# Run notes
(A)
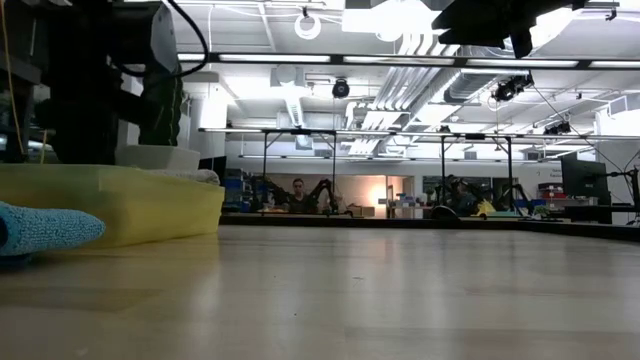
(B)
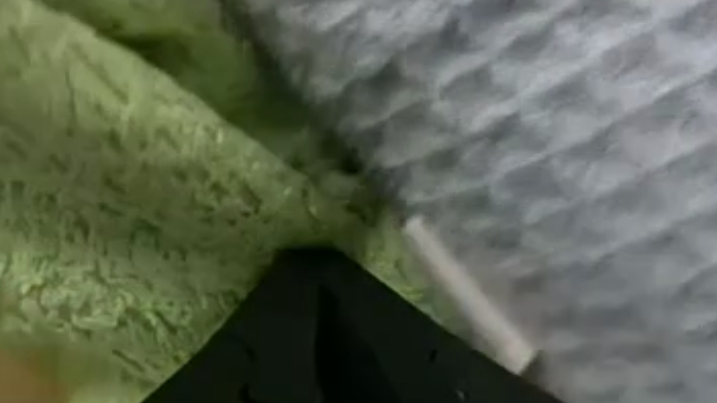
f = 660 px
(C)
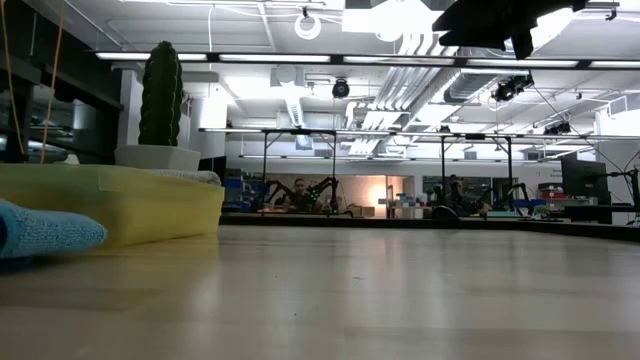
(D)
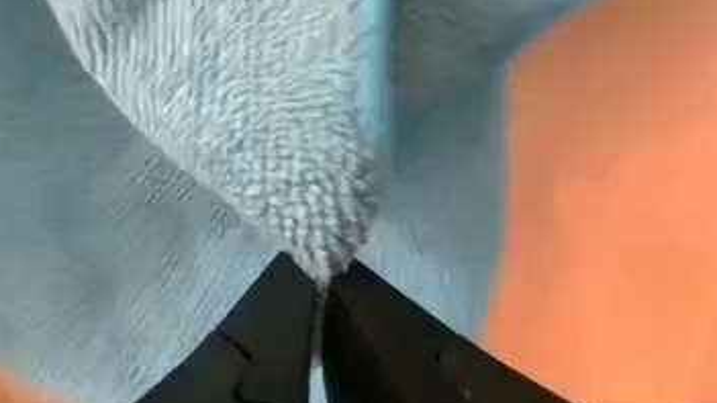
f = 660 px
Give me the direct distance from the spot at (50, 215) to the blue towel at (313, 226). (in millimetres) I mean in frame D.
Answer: 69 millimeters
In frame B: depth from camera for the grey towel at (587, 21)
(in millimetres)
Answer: 90 millimeters
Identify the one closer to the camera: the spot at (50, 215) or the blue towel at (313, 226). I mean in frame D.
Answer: The blue towel at (313, 226)
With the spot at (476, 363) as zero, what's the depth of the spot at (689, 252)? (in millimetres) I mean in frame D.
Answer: 101 millimeters
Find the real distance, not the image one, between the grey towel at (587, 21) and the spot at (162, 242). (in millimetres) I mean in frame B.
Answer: 68 millimeters
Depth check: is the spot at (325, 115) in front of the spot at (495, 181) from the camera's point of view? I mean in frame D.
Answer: Yes
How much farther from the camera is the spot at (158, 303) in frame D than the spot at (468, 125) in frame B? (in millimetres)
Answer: 53 millimeters
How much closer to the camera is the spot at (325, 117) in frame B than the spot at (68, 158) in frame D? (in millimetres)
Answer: 31 millimeters
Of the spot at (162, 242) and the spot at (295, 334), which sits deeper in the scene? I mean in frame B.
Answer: The spot at (162, 242)
